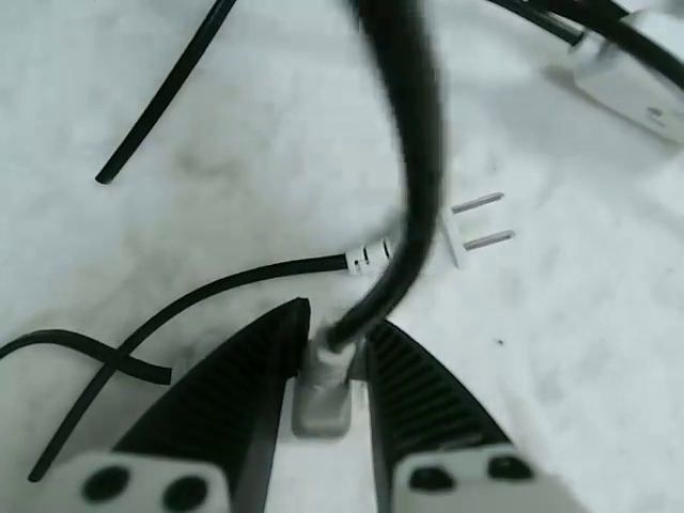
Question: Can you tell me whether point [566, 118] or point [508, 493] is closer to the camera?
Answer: I'd say point [508, 493].

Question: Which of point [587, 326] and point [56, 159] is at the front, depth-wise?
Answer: Point [587, 326] sits closer.

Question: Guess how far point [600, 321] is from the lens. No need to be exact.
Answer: I'd estimate 16 centimeters.

